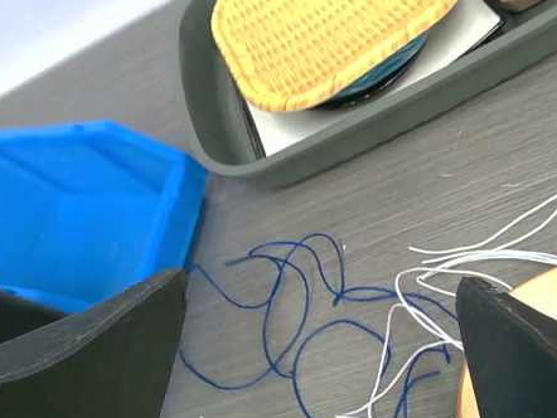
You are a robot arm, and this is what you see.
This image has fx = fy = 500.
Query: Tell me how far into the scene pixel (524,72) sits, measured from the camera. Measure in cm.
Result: Around 37.0 cm.
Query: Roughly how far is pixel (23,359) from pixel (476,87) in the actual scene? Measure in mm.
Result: Around 359 mm.
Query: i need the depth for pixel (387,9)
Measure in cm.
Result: Around 37.2 cm.
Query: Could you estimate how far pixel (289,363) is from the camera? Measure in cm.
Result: Around 36.3 cm.
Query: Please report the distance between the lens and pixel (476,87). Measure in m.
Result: Around 0.364 m.
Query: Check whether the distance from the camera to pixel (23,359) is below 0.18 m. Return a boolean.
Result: True
